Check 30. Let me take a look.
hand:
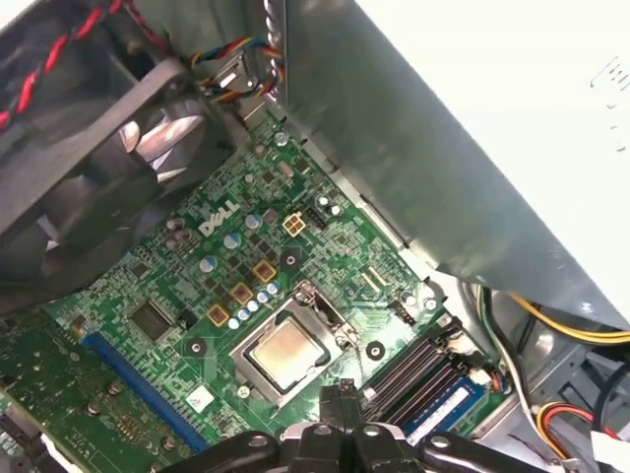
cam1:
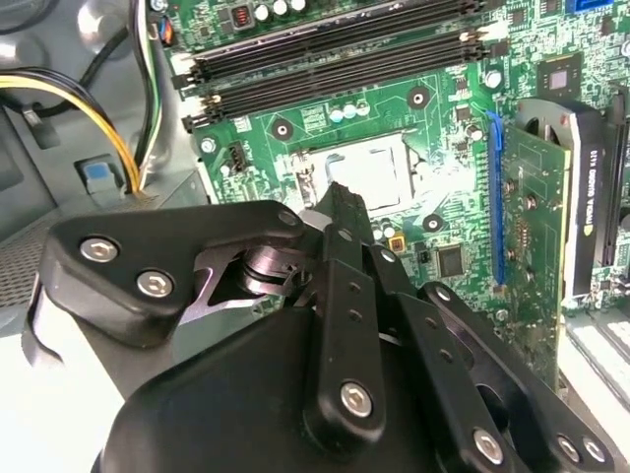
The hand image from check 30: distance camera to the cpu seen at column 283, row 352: 23 cm
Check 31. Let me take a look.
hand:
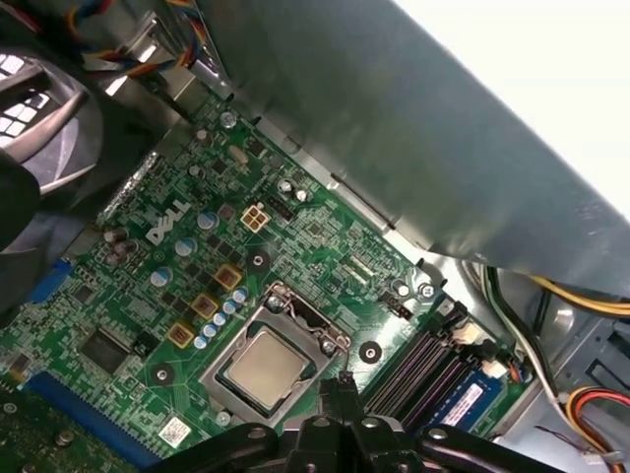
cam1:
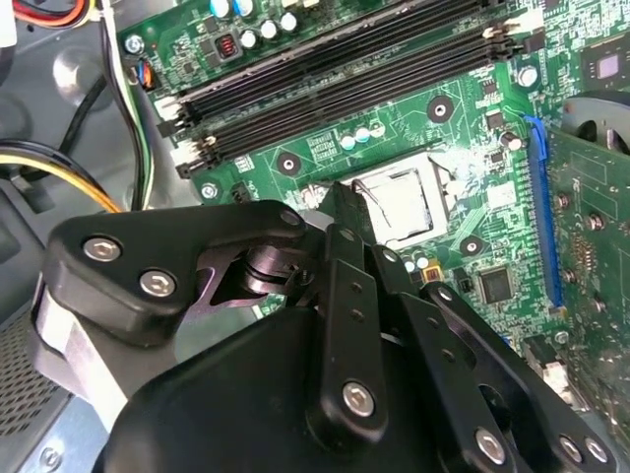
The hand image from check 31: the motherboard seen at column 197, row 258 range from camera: 19 cm
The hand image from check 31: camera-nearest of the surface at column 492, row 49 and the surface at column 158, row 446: the surface at column 492, row 49
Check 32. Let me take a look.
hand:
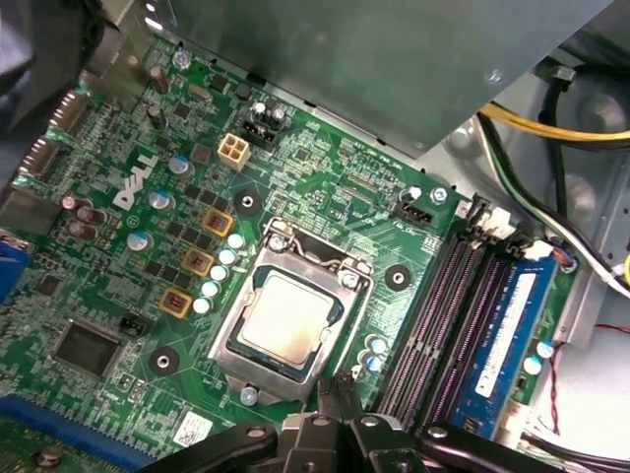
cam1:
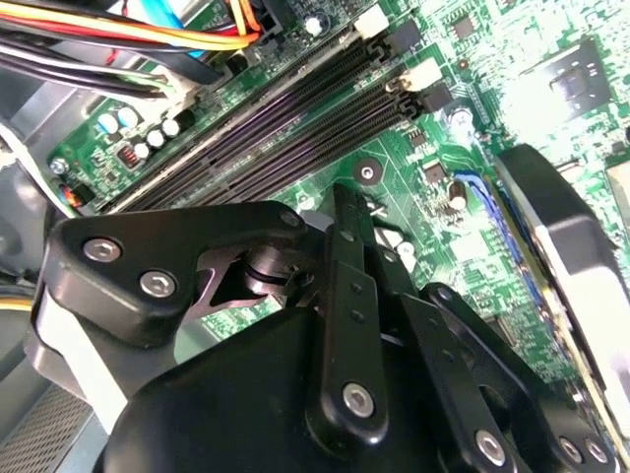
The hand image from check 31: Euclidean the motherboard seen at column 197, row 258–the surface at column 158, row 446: 10 cm
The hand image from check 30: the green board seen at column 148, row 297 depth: 22 cm
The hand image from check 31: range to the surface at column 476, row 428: 21 cm
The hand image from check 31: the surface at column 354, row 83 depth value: 9 cm
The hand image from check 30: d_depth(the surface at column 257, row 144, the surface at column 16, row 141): 14 cm
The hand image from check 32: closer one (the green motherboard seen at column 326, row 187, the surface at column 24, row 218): the surface at column 24, row 218
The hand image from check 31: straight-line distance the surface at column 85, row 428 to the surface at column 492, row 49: 22 cm
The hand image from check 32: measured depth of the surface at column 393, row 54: 13 cm
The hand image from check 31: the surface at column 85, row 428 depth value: 18 cm
